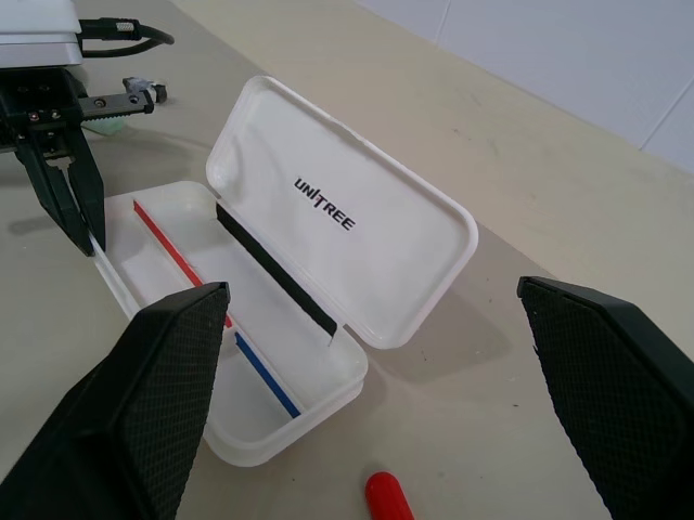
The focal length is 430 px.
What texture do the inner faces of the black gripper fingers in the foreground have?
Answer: A fine grid-like texture.
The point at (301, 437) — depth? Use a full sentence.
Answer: From the lens, the point at (301, 437) is about 21.3 centimetres away.
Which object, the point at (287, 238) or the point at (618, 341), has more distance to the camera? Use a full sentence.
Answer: In terms of distance to the camera, between the point at (287, 238) and the point at (618, 341) the larger belongs to the point at (287, 238).
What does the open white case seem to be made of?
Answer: It seems to be made of plastic.
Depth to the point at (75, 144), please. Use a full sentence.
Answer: From the viewpoint of this photo, the point at (75, 144) is 25.2 centimetres away.
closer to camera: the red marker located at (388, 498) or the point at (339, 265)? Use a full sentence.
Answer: Comparing the red marker located at (388, 498) and the point at (339, 265), the smaller distance from the camera belongs to the red marker located at (388, 498).
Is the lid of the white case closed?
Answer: No, the lid is open.
